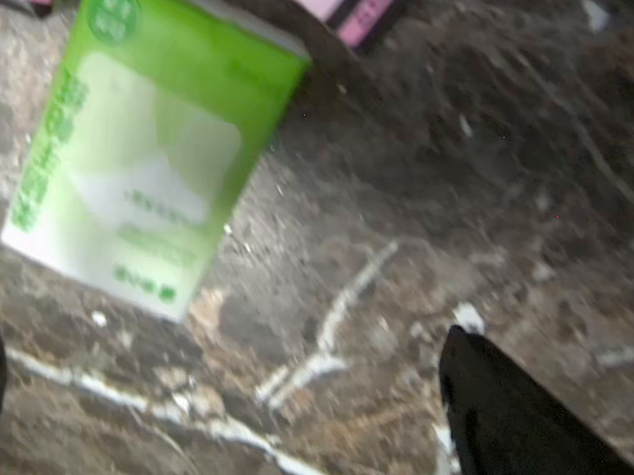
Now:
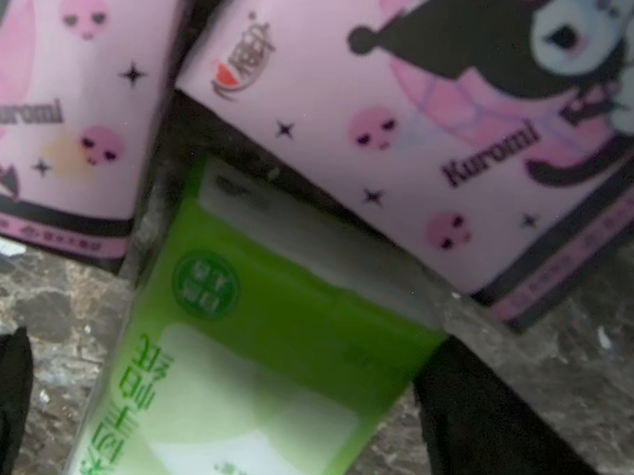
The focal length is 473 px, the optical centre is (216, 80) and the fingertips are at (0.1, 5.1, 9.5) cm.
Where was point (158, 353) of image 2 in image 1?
[76, 85]
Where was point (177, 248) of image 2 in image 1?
out of view
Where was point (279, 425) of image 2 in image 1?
[178, 148]
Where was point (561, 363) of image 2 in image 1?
[434, 154]
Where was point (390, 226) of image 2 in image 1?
out of view
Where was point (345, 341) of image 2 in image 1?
[226, 55]
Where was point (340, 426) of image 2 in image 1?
[227, 145]
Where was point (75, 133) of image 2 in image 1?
out of view
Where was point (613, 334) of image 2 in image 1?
[473, 122]
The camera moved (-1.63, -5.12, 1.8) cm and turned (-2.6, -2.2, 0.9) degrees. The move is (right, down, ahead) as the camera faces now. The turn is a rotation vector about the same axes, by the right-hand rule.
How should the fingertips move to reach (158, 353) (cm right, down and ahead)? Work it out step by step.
Same point in image 1: (76, 85)
Lens distortion: small
Corrected for the turn = (76, 85) rotated by (2.6, 2.2, -0.9) degrees = (95, 66)
Shift in y = 66 − 353 = -287 px
Pixels from centre = 66 − 80 = -14 px
Depth = (focal length × move down − pixels from centre × move ahead) / shift = (473 × (-5.12) − (-14) × 1.8) / (-287) = (-2421.76 − (-25.2)) / (-287) = -2396.56 / (-287) = 8.4 cm
Right of the camera ≈ -1.0 cm
Down from the camera ≈ 4.5 cm
From the fingertips = (right, down, depth) − fingertips = (-1.0, 4.5, 8.4) − (0.1, 5.1, 9.5) = (-1.1, -0.6, -1.1) cm
Between the fingers? maybe
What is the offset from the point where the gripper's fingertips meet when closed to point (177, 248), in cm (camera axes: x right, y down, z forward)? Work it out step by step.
Same point in image 1: out of view, so can't triangulate
Depth ≈ 8.5 cm
Right of the camera ≈ -0.7 cm
Down from the camera ≈ 2.8 cm
From the fingertips = (right, down, depth) − fingertips = (-0.7, 2.8, 8.5) − (0.1, 5.1, 9.5) = (-0.8, -2.3, -1.0) cm
Between the fingers? no
